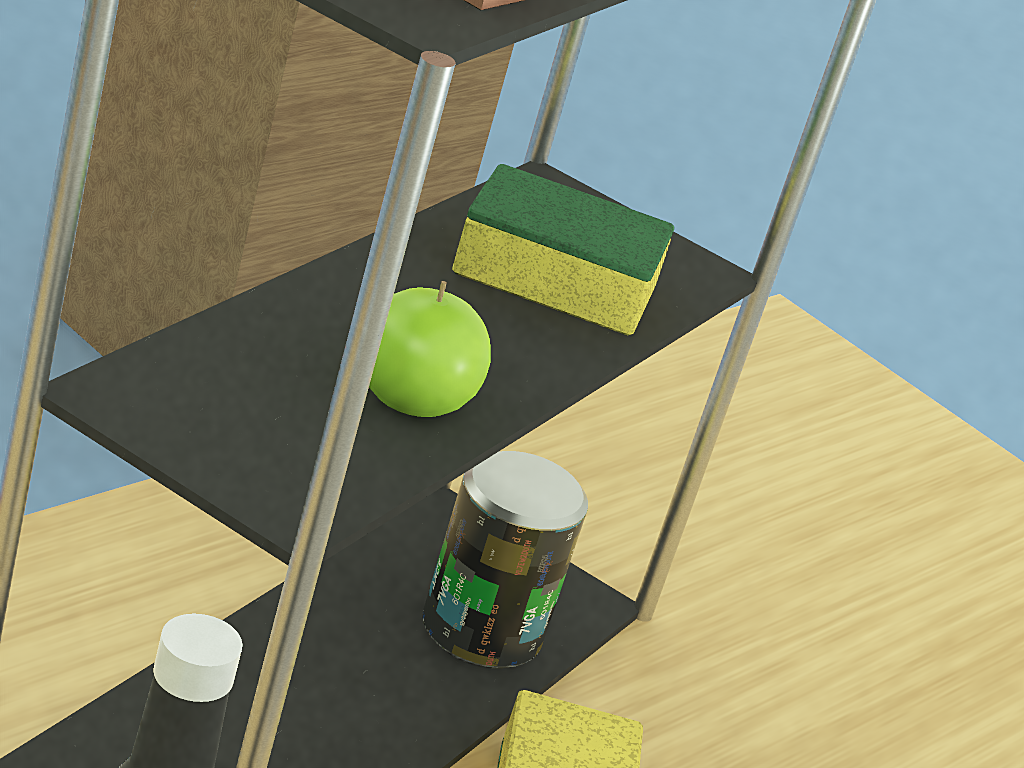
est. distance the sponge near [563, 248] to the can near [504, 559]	0.20 m.
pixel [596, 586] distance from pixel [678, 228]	1.91 m.
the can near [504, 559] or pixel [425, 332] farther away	The can near [504, 559].
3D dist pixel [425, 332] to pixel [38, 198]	1.95 m.
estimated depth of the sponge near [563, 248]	1.24 m.
